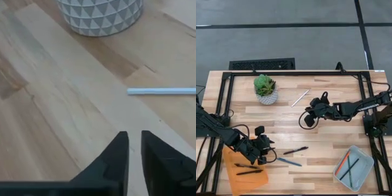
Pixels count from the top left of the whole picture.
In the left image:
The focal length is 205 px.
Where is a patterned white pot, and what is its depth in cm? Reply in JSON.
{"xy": [97, 8], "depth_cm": 25.7}
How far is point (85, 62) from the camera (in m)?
0.275
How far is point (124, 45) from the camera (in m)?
0.281
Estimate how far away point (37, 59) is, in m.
0.295
